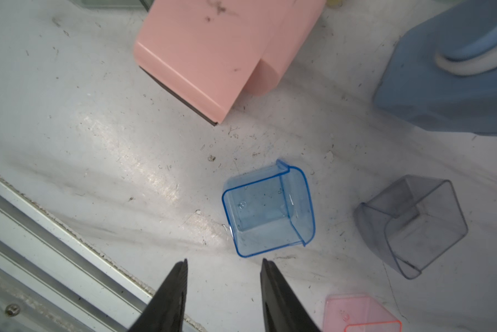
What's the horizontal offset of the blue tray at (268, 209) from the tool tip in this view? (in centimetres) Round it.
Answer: In the left-right direction, the blue tray at (268, 209) is displaced from the claw by 4 cm to the right.
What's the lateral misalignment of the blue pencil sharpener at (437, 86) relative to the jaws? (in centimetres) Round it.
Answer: Lining my fingers up with the blue pencil sharpener at (437, 86) takes a sideways move of 12 cm to the right.
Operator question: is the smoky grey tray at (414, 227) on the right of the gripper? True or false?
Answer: true
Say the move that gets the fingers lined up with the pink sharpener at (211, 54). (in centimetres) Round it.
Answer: The horizontal and vertical correction to target the pink sharpener at (211, 54) is 1 cm to the left and 9 cm up.
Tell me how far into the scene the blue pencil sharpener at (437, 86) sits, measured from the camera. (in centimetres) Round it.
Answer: Measured from the camera, the blue pencil sharpener at (437, 86) is 10 cm away.
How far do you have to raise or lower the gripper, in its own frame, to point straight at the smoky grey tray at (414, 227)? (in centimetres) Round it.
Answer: In the gripper frame, the vertical correction needed to align with the smoky grey tray at (414, 227) is 3 cm down.
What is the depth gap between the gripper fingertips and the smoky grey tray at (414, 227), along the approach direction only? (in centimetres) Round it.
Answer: The along-axis distance from the fingertips to the smoky grey tray at (414, 227) works out to 6 cm.
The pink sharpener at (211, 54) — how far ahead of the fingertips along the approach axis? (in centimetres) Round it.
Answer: In the pointing direction, the distance still to close between the jaws and the pink sharpener at (211, 54) is 3 cm.
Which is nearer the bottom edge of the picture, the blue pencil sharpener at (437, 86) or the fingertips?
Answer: The fingertips are nearer the bottom of the picture than the blue pencil sharpener at (437, 86).
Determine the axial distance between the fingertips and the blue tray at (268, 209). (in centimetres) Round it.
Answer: Only counting the approach direction, the blue tray at (268, 209) is forward of the fingertip plane by 6 cm.
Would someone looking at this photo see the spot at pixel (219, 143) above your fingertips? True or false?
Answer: True.
